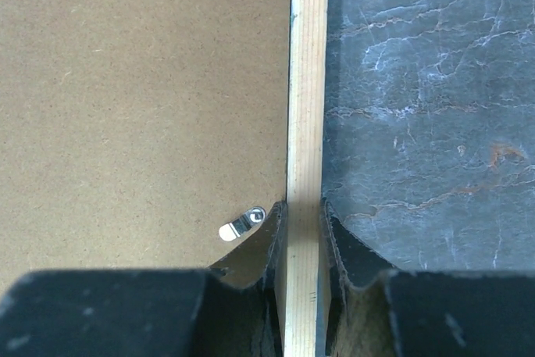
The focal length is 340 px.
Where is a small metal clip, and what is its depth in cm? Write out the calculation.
Pixel: (251, 218)
Edge pixels: (221, 237), (264, 210)
Size in pixels = sqrt((264 - 221)^2 + (237 - 210)^2) = 51 px
Physical size: about 2.4 cm
Distance = focal length * physical size / size in pixels = 340 * 2.4 / 51 = 16.0 cm
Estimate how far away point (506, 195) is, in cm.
16.8
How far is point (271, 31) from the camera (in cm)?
15.3
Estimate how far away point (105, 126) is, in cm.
15.5
